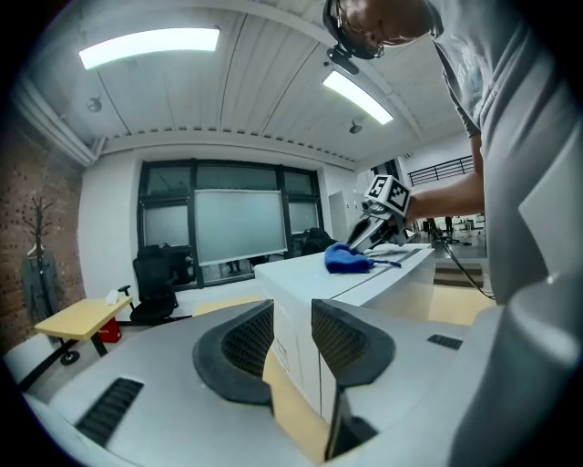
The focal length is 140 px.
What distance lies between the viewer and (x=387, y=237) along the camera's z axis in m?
0.284

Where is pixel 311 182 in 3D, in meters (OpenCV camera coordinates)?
(0.460, -1.253, 3.316)

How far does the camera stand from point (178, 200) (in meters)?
1.907

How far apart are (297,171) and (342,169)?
48.90 inches

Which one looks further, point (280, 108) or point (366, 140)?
point (366, 140)

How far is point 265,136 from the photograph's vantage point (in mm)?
2249

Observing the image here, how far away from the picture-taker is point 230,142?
197.5 cm

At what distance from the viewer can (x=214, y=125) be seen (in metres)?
1.699

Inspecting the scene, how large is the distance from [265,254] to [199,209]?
1.487 m

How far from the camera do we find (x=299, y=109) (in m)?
1.688

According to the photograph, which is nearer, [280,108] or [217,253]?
[280,108]

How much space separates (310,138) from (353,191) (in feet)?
4.780

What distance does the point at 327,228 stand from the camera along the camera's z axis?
3.129m

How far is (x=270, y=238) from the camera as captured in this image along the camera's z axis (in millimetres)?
2708

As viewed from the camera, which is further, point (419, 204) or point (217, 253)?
point (217, 253)

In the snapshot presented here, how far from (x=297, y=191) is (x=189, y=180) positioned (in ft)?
7.238

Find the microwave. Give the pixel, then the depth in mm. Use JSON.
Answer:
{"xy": [300, 300], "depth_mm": 157}

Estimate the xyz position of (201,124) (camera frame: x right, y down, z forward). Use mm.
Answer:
(-1436, -1711, 1594)
